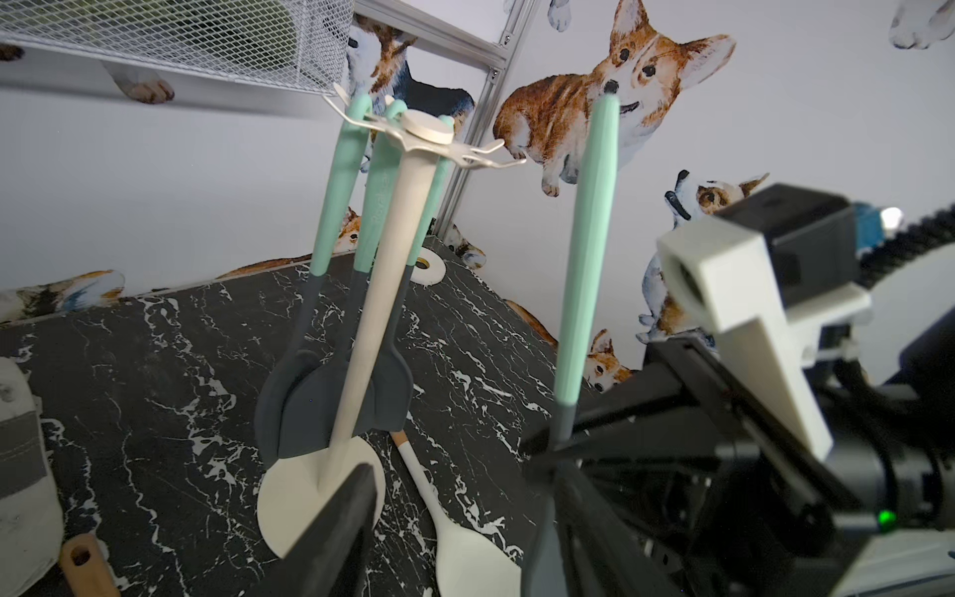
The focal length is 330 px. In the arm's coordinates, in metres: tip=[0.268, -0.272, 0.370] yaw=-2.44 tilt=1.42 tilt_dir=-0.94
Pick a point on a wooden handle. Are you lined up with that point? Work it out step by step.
Wooden handle: pixel (84, 566)
Where the gripper would land if lowered straight down: below the picture
Offset right in the picture ≈ -0.200 m
Offset up in the picture ≈ 0.050 m
Picture right, in the arm's axes = (cos(yaw), sin(yaw)) = (cos(-2.44), sin(-2.44)) = (-0.764, -0.645)
Picture up, in the arm's axes = (-sin(yaw), cos(yaw)) = (0.645, -0.764)
Move = offset right * picture right + offset up * picture up = -0.200 * (-0.764, -0.645) + 0.050 * (0.645, -0.764) = (0.185, 0.091) m
Goal = tip + move = (0.268, -0.272) + (0.185, 0.091) = (0.453, -0.181) m
Length of the move = sqrt(0.185^2 + 0.091^2) = 0.206 m
Lined up (within 0.02 m)? 0.206 >= 0.02, so no
